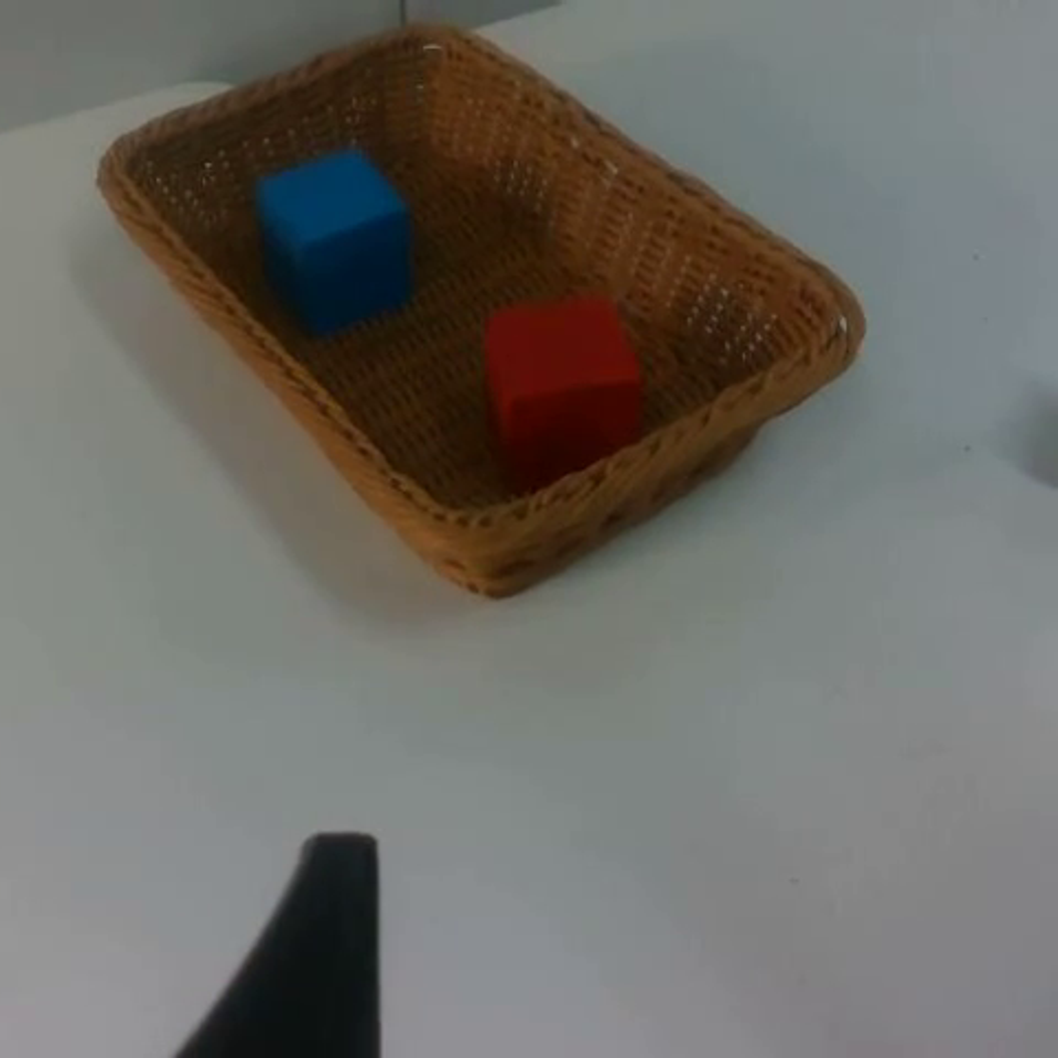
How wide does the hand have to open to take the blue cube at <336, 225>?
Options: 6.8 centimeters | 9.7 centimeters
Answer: 6.8 centimeters
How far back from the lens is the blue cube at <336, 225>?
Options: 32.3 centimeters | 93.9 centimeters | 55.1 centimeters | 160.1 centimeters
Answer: 55.1 centimeters
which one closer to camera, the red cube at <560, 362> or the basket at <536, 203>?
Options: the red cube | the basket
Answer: the red cube
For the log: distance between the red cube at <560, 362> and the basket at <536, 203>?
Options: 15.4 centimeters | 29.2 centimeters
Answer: 15.4 centimeters
